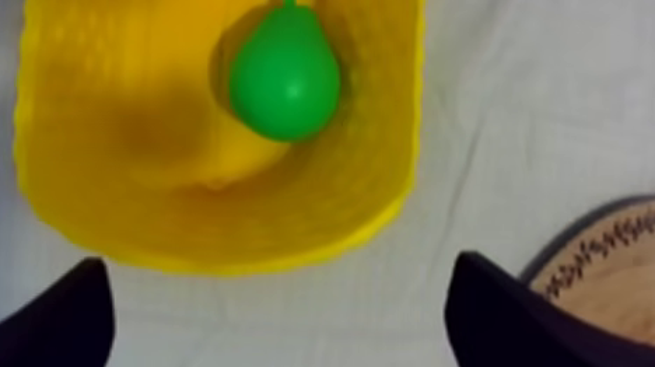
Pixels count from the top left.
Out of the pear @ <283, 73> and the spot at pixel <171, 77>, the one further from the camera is the spot at pixel <171, 77>.
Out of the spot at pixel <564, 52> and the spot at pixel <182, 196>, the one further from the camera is the spot at pixel <564, 52>.
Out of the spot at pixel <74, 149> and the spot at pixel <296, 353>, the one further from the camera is the spot at pixel <296, 353>.
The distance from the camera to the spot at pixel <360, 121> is 30.3 cm.
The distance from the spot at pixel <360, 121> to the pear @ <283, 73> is 5.1 cm.
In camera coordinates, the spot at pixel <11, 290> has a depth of 33.0 cm.
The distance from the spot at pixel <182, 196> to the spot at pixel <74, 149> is 8.4 cm.
